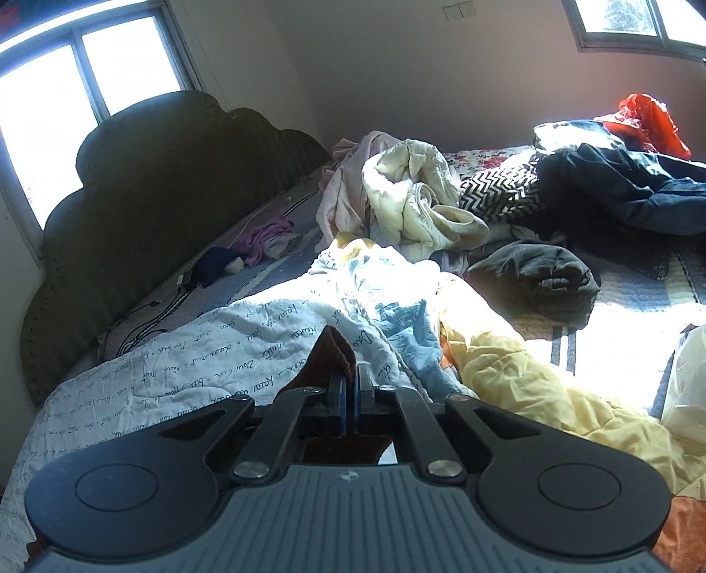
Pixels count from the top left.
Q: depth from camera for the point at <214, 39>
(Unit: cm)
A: 134.5 cm
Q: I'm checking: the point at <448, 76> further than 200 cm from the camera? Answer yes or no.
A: No
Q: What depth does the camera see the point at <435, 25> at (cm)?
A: 121.9 cm
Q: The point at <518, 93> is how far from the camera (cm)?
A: 123.8 cm
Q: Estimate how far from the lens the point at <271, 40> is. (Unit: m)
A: 1.653 m
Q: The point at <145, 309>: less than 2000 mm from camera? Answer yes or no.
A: Yes
